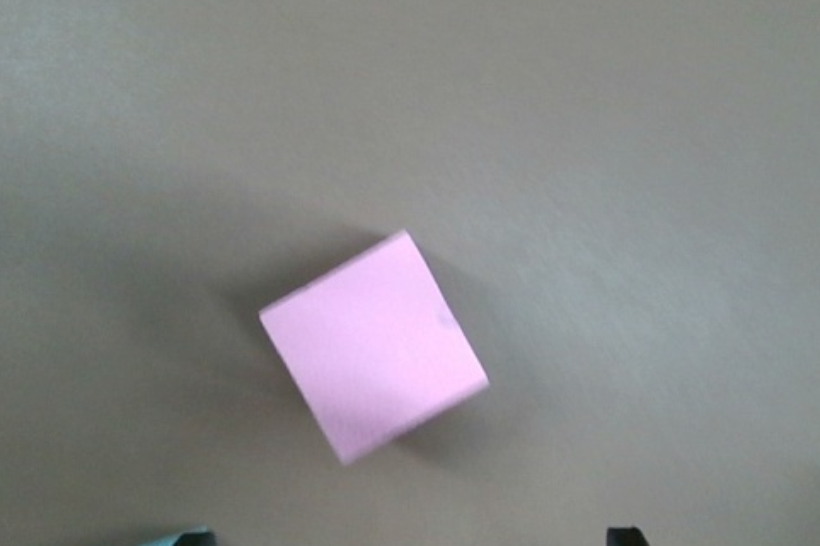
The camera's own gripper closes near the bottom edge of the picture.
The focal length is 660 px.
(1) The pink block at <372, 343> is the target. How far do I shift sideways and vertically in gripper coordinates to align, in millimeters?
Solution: 18 to the left; 36 up
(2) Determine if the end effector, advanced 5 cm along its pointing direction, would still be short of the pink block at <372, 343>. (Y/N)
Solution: Y
